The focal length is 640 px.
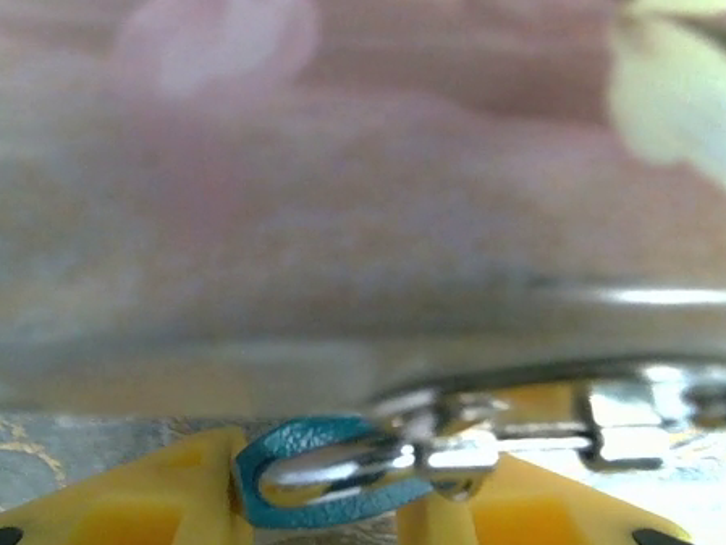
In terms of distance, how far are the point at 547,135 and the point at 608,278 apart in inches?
1.08

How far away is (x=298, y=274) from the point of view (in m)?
0.110

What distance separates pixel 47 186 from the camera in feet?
0.342

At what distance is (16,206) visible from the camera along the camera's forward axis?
104mm

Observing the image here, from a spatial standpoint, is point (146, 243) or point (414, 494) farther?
point (146, 243)

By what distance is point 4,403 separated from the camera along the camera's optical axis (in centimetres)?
9.7

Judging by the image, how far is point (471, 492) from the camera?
0.070 m

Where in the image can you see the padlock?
(316, 477)

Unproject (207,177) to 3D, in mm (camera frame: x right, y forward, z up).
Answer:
(-28, 110, 17)

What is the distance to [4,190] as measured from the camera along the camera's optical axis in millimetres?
103

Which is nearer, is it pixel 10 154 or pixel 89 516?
pixel 89 516

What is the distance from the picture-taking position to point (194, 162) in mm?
110

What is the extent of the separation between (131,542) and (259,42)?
0.086 metres

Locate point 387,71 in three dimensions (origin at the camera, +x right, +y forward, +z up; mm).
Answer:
(5, 119, 38)

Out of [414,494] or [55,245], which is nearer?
[414,494]

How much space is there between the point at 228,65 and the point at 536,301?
6.9cm

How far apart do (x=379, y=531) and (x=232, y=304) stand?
4.4 centimetres

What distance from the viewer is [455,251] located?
0.355 ft
